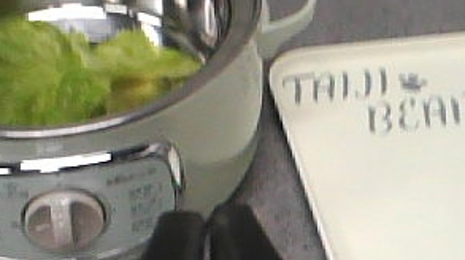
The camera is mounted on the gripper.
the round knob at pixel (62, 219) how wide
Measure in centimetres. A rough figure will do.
Around 4 centimetres.

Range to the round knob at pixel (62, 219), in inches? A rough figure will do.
Around 15 inches.

